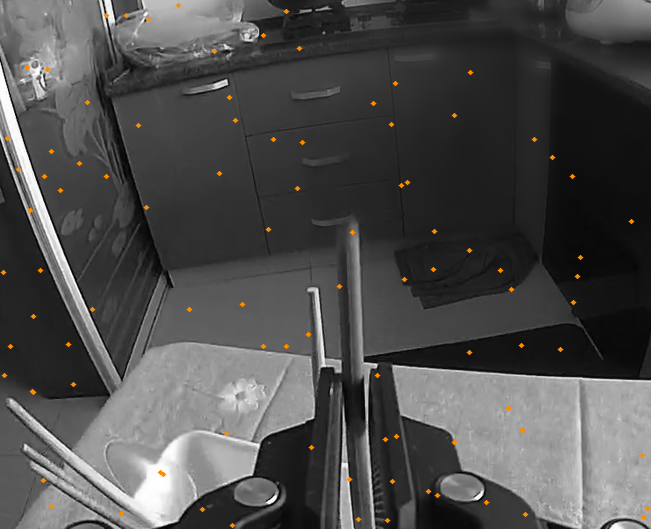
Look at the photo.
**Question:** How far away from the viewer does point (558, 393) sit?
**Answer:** 0.42 m

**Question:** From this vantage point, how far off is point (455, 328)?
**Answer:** 1.59 m

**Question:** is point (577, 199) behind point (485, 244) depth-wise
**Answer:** no

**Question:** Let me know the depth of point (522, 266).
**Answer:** 1.76 m

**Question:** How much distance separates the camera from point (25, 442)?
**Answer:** 1.38 m

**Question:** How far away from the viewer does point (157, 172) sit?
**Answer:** 1.71 m

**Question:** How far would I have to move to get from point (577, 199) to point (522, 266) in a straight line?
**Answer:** 0.49 m

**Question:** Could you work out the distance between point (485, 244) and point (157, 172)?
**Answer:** 1.16 m

